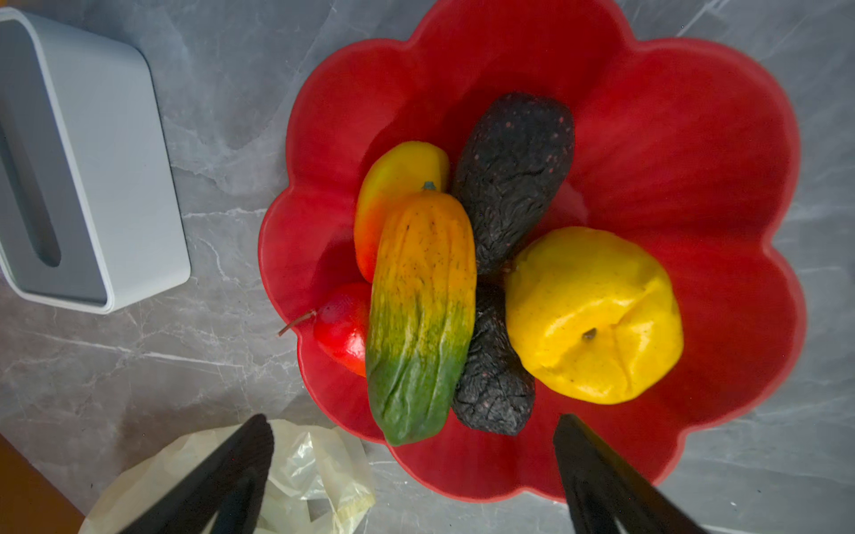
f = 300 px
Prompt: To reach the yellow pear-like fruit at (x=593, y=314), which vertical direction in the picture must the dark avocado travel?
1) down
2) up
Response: 1) down

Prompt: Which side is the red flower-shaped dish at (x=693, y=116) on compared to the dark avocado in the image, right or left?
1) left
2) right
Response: 2) right

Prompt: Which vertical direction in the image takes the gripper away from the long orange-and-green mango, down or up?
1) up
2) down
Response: 2) down

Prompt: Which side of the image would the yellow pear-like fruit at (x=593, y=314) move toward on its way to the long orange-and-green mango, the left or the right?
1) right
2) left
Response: 2) left

